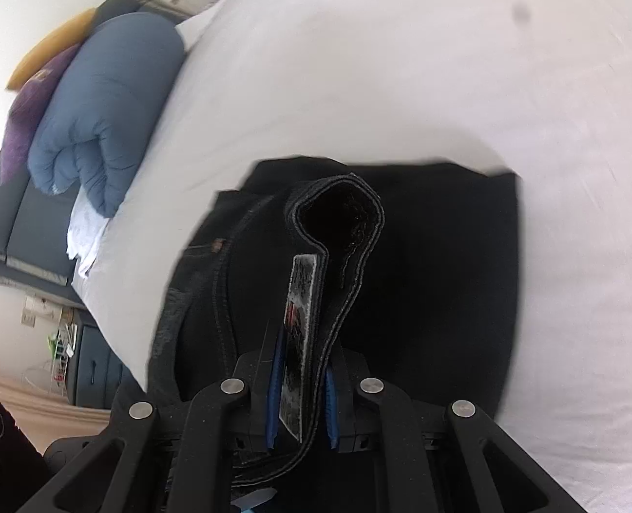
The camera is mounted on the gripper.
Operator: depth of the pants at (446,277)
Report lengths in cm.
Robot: 15.0 centimeters
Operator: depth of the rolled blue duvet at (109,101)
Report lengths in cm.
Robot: 63.3 centimeters
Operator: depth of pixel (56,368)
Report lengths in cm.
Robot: 106.1 centimeters
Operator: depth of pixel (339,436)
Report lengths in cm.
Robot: 7.0 centimeters
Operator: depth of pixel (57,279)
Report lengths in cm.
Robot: 109.3 centimeters
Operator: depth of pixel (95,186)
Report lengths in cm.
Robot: 79.1 centimeters
